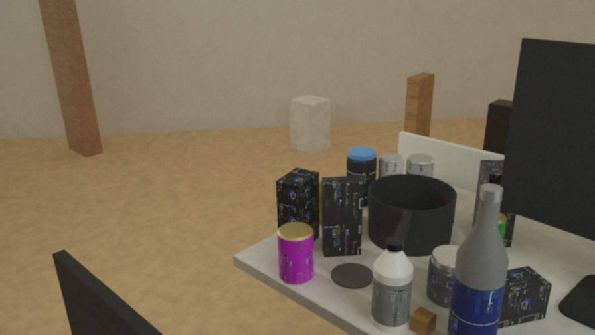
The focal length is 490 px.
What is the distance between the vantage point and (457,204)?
1.324 meters

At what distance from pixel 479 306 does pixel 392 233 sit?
355 mm

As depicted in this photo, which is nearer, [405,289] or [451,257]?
[405,289]

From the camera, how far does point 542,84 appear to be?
0.896 m

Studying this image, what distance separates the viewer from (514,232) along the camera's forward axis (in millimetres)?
1183

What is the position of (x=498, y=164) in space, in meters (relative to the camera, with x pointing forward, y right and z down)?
(1.111, 0.452, -0.007)

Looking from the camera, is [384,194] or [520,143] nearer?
[520,143]

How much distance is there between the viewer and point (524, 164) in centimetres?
96.3

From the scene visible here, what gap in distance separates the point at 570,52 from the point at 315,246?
645mm

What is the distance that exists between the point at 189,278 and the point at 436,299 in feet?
5.589

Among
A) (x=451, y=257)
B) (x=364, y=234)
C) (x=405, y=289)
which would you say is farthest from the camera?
(x=364, y=234)

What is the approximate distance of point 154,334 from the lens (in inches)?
25.03

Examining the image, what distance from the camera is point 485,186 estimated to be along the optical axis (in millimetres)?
717

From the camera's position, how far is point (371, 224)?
114.3cm

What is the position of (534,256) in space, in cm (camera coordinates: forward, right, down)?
(108.4, 52.0, 19.6)

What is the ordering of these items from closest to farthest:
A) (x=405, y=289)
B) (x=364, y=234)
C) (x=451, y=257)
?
(x=405, y=289)
(x=451, y=257)
(x=364, y=234)

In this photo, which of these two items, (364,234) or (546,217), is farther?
(364,234)

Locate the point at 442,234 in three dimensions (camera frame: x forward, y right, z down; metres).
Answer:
(1.091, 0.321, 0.149)

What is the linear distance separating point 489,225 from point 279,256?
17.14 inches

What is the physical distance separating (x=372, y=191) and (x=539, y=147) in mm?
391

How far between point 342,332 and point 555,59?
148.3 centimetres

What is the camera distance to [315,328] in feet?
6.779

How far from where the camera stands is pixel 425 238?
1.076 m
